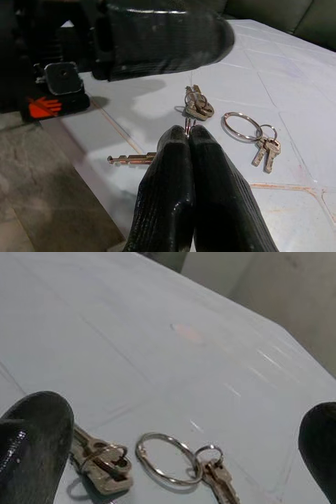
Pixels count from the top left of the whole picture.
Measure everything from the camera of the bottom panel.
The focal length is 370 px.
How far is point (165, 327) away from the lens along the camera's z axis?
0.437 meters

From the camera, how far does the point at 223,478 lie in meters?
0.219

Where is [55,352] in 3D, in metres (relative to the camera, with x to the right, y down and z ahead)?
(-0.078, -0.017, 0.256)

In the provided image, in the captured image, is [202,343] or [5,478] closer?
[5,478]

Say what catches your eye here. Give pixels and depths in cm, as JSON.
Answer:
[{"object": "loose keys", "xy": [184, 463], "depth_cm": 22.1}]

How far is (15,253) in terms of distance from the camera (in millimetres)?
390

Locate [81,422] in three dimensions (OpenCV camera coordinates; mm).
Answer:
(-48, 25, 204)

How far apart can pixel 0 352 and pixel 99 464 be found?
101 millimetres

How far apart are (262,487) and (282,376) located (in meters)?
0.303

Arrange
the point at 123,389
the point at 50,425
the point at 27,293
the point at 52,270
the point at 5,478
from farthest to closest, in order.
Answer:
the point at 52,270, the point at 27,293, the point at 123,389, the point at 50,425, the point at 5,478

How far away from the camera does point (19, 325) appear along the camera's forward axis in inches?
10.31

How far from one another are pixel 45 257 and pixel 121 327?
154 mm

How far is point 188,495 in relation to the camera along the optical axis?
0.199 m

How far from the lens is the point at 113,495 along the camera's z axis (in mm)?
172

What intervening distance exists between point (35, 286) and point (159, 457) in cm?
21.9

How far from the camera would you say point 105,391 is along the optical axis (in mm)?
244

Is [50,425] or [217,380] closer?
[50,425]

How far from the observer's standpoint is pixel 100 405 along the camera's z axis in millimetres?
227
